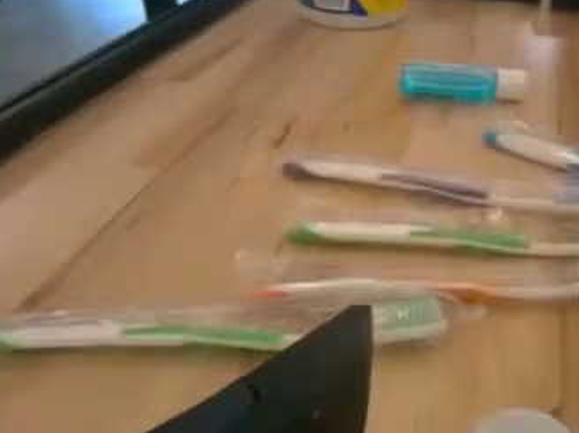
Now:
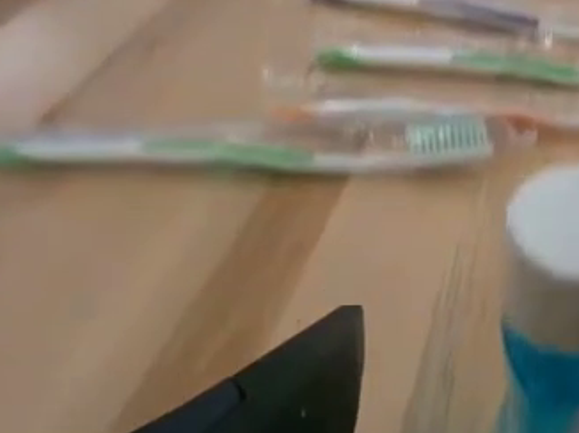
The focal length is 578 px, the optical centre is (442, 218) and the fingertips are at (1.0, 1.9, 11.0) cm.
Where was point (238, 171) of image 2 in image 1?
[213, 351]
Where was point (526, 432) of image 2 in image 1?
out of view
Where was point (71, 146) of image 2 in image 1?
[54, 333]
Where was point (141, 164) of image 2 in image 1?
[121, 347]
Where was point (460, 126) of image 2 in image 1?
[417, 307]
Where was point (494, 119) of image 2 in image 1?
[448, 294]
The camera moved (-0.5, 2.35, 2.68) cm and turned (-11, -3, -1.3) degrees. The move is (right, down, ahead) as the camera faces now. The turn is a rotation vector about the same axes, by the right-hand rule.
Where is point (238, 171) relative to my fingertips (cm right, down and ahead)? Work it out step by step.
In image 1: (213, 351)
Lens distortion: small
Corrected for the turn = (213, 351) rotated by (11, 3, 1.3) degrees = (251, 232)
Parallax in y = 232 - 171 = 61 px
Pixels from centre = 232 - 218 = 14 px
Depth = (focal length * move down - pixels from centre * move ahead) / parallax = (578 * 2.35 - 14 * 2.68) / 61 = (1358.3 - 37.52) / 61 = 1320.78 / 61 = 21.7 cm
Right of the camera = (x - centre x) * depth / focal length = (238 - 442) * 21.7 / 578 = -7.7 cm
Down from the camera = (y - centre y) * depth / focal length = (171 - 218) * 21.7 / 578 = -1.8 cm
From the fingertips = (right, down, depth) - fingertips = (-7.7, -1.8, 21.7) - (1.0, 1.9, 11.0) = (-8.7, -3.7, 10.7) cm
Would closing now pinch that exact spot? no
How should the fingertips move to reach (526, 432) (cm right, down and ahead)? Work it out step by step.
In image 1: out of view, so can't triangulate
Estimated depth ≈ 11.1 cm
Right of the camera = (x - centre x) * depth / focal length = (526 - 442) * 11.1 / 578 = 1.6 cm
Down from the camera = (y - centre y) * depth / focal length = (432 - 218) * 11.1 / 578 = 4.1 cm
From the fingertips = (right, down, depth) - fingertips = (1.6, 4.1, 11.1) - (1.0, 1.9, 11.0) = (0.6, 2.2, 0.1) cm
Would closing now pinch that exact spot? no
